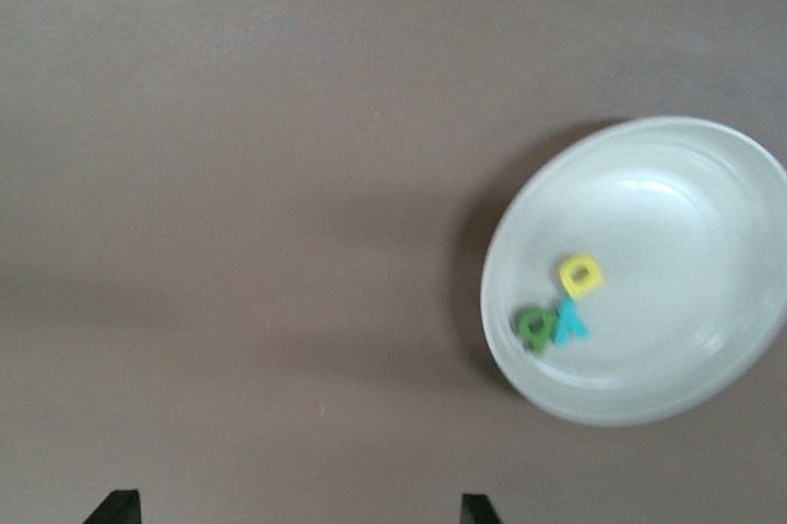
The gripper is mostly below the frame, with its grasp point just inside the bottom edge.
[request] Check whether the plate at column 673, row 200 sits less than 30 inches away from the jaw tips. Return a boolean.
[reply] True
